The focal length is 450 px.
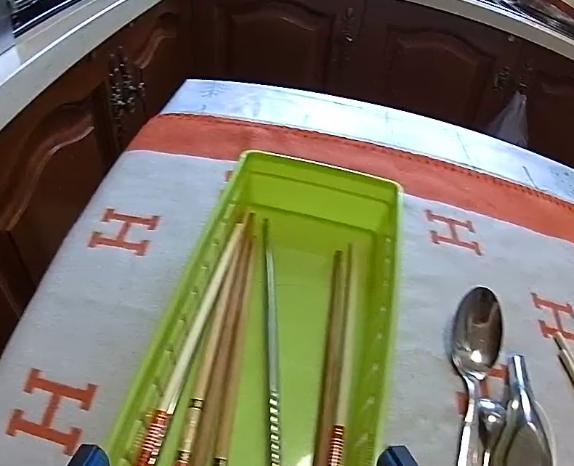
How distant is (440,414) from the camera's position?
24.1cm

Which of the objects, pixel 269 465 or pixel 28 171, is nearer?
pixel 269 465

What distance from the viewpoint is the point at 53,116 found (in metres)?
0.444

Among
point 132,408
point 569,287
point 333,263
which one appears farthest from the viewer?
point 569,287

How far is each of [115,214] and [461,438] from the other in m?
0.294

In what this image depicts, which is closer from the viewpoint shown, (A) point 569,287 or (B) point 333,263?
(B) point 333,263

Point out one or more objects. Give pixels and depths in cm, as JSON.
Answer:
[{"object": "large metal spoon", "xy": [477, 333], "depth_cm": 26.8}, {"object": "lime green tray", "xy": [317, 191], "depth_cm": 33.9}, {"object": "white ceramic spoon", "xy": [520, 464], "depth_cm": 20.1}]

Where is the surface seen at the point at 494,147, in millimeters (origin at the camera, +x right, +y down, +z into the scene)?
(259, -119, 517)

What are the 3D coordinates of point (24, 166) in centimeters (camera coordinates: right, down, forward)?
(-26.5, -8.3, 40.5)

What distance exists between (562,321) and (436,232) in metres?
0.130

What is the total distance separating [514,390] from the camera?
24.4cm

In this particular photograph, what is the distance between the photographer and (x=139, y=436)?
0.189 metres

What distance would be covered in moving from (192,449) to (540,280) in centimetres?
31.2

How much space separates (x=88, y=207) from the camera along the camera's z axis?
0.341 metres

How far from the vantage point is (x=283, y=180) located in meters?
0.340

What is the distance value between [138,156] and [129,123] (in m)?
0.299

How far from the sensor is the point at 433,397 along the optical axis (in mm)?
249

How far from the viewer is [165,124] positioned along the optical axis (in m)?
0.440
